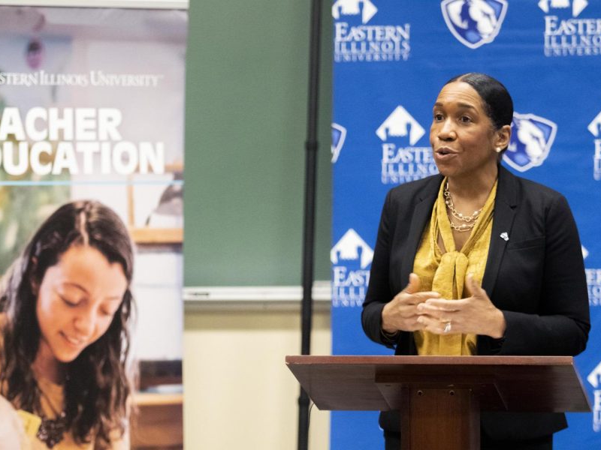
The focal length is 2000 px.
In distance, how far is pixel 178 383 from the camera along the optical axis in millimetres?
7917

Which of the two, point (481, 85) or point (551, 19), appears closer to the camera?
point (481, 85)

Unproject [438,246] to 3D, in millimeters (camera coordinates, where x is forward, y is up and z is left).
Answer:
(5212, -56, -359)

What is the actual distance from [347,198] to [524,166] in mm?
805

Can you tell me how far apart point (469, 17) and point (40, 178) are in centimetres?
225

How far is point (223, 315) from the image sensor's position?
9.23 meters

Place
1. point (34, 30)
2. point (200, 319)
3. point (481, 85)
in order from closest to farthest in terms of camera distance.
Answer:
1. point (481, 85)
2. point (34, 30)
3. point (200, 319)

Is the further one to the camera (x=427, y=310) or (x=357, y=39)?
(x=357, y=39)

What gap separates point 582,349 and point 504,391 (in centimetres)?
88

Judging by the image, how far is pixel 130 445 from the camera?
7772 mm

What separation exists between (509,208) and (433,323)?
2.49 feet

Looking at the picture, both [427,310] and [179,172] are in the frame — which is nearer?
[427,310]

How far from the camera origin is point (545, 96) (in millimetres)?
8909

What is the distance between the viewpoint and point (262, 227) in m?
9.30

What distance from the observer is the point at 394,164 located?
8.95 meters

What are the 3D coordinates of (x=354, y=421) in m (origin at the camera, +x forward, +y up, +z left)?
(8.71, -0.85, -0.23)

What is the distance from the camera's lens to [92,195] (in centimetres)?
779

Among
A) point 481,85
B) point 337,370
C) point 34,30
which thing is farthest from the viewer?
point 34,30

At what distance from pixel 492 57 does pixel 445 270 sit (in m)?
4.06

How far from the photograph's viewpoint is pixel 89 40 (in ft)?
25.8

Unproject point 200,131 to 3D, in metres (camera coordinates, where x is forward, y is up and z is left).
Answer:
(9.32, 0.44, 0.46)

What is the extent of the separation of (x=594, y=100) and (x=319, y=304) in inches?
60.9

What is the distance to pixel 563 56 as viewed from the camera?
29.2ft
